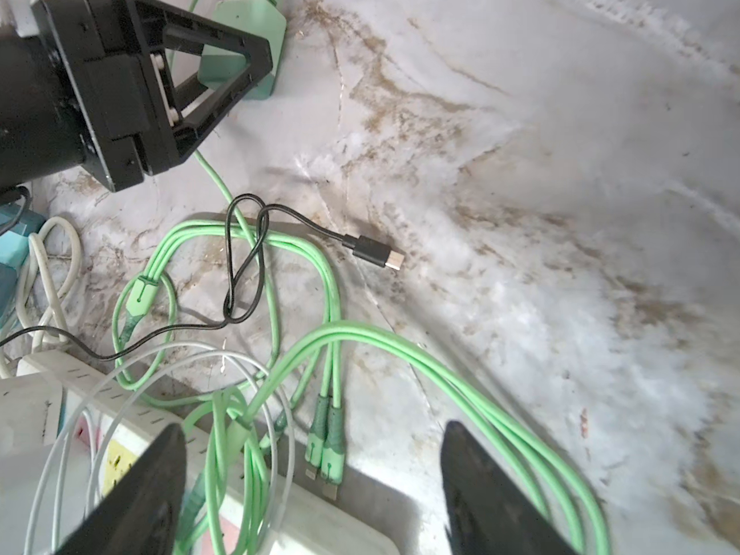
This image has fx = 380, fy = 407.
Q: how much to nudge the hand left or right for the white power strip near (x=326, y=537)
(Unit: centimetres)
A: That's 0.5 cm right.
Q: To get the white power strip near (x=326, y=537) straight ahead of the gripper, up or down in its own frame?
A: It's down in the gripper's frame.
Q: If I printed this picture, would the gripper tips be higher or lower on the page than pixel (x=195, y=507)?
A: In the picture, the gripper tips appear higher than pixel (x=195, y=507).
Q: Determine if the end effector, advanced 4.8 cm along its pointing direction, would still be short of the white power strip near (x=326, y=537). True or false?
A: false
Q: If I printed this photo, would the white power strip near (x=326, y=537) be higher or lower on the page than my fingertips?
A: In the photo, the white power strip near (x=326, y=537) appears lower than the fingertips.
